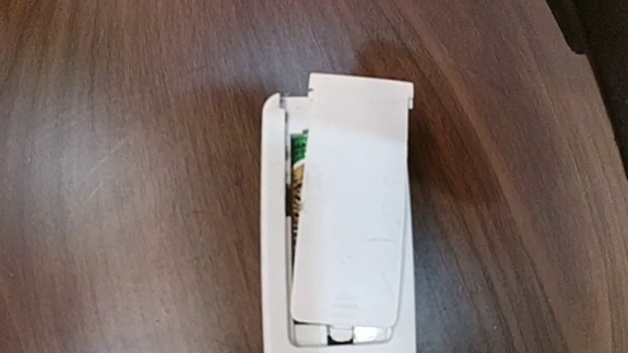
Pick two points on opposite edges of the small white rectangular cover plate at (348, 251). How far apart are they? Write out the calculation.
Physical span ~ 2.4 cm
Edges: (302, 197), (406, 206)
Apparent span = sqrt((406 - 302)**2 + (206 - 197)**2) = 104 px
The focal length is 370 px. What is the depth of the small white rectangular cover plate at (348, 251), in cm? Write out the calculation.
Distance = focal length * physical span / apparent span = 370 * 2.4 / 104 = 8.5 cm
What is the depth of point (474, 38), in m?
0.119
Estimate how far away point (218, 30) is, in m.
0.110
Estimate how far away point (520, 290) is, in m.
0.107
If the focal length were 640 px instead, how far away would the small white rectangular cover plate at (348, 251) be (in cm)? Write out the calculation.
Distance = focal length * physical span / apparent span = 640 * 2.4 / 104 = 14.8 cm
